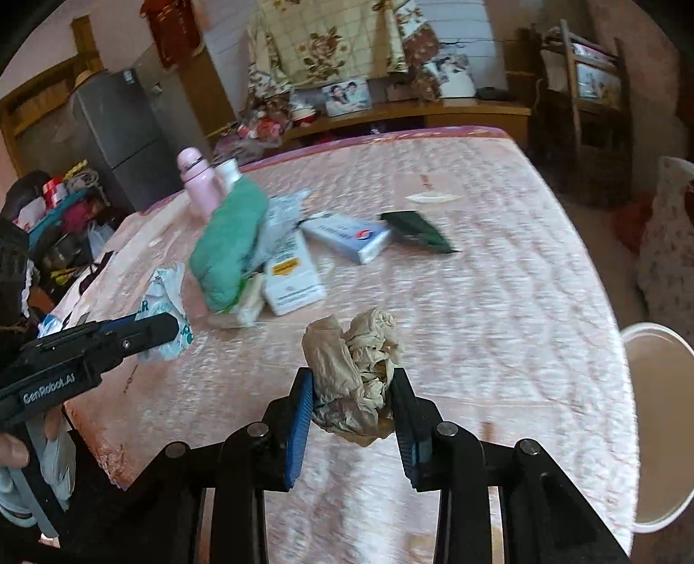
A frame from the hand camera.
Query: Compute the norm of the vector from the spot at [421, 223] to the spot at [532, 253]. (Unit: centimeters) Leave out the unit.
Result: 12
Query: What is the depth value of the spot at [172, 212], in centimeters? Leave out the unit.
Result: 72
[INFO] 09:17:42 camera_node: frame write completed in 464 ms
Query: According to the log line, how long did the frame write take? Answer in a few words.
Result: 464 ms
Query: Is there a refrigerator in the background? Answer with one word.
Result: Yes
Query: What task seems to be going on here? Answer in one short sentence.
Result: Trash is being picked up from a table with grippers.
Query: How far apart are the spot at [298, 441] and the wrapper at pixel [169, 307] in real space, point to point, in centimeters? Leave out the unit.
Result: 12
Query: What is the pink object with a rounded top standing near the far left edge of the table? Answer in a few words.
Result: A pink bottle
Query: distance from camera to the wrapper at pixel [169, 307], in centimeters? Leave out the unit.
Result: 14
